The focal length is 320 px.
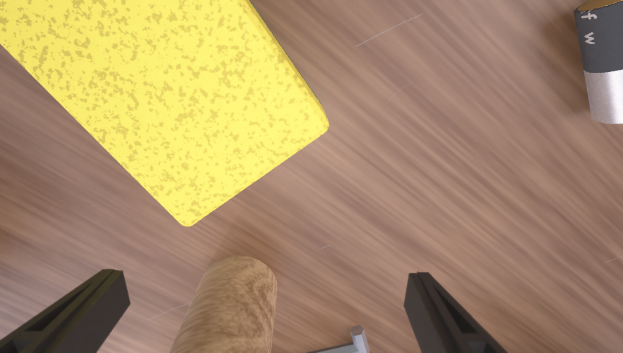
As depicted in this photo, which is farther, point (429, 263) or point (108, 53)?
point (429, 263)

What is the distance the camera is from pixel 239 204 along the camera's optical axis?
16.6 cm

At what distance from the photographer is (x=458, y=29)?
0.456 feet

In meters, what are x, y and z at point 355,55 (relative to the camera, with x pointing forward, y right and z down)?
(0.142, 0.020, -0.054)

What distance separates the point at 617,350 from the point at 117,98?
12.83 inches

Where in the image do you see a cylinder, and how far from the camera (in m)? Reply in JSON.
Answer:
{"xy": [231, 309], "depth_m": 0.140}

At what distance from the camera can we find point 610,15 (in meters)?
0.12

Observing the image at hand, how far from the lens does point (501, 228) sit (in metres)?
0.18

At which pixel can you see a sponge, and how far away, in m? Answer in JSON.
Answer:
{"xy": [170, 90], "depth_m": 0.106}

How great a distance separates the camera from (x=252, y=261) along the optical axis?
0.573ft

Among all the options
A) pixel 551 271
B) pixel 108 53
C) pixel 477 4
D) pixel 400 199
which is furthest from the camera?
pixel 551 271

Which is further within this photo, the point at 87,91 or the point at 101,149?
the point at 101,149

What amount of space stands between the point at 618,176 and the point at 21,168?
305 mm

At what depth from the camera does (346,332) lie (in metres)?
0.20

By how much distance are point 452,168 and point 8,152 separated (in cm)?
21.9

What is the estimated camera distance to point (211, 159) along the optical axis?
0.378 ft

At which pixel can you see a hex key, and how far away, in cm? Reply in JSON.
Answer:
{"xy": [352, 346], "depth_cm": 19.9}

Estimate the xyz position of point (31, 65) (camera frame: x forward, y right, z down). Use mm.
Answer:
(102, -90, -36)

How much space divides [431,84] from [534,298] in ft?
0.50

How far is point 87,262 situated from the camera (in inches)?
6.95
